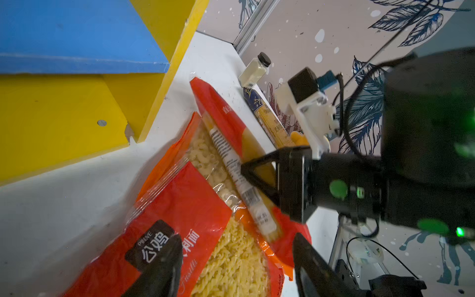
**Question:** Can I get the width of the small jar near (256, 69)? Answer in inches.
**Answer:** 2.1

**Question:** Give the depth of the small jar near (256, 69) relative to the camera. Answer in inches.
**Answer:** 19.3

